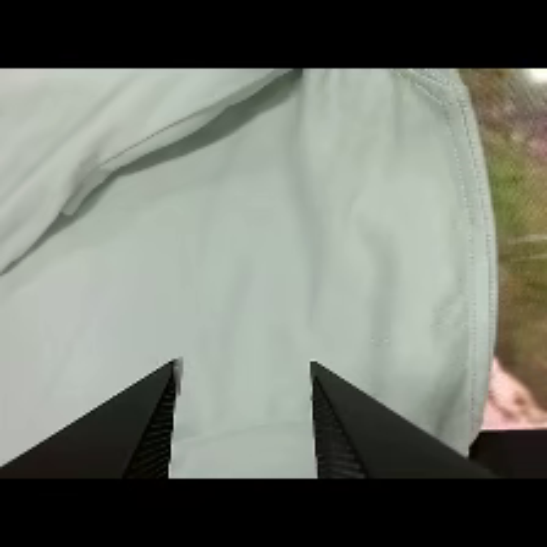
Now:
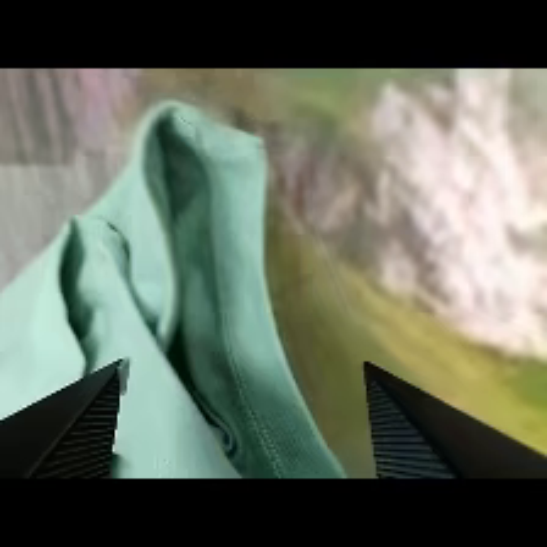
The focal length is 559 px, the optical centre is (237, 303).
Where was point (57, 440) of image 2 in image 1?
on the gripper
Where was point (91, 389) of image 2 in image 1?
on the gripper
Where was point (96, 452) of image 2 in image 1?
on the gripper
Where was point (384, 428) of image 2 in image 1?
on the gripper
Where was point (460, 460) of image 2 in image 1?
on the gripper
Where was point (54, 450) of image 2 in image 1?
on the gripper
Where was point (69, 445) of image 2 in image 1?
on the gripper
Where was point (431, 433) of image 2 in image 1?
on the gripper
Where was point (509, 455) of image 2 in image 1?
on the gripper
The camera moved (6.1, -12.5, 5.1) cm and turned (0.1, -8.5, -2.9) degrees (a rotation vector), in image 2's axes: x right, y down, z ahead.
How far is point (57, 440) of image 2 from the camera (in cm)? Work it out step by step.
Match in image 1: it moves with the camera, so can't triangulate
Depth by eye ≈ 13.9 cm
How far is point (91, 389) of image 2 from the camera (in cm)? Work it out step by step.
Match in image 1: it moves with the camera, so can't triangulate
Depth by eye ≈ 16.8 cm
